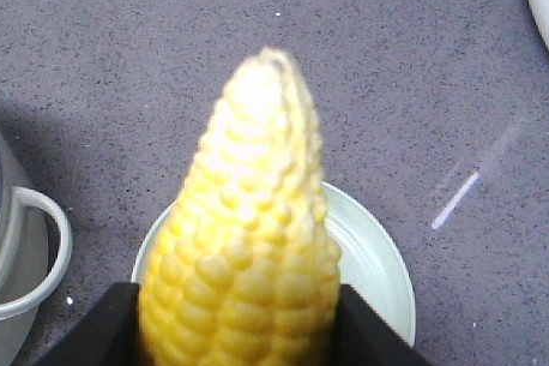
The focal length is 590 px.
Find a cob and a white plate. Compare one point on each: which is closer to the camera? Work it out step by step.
Cob: at (237, 300), depth: about 9.6 cm
White plate: at (373, 269), depth: about 41.5 cm
Depths: 9.6 < 41.5
Closer: cob
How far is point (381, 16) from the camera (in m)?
0.542
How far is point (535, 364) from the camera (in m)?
0.404
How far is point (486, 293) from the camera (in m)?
0.424
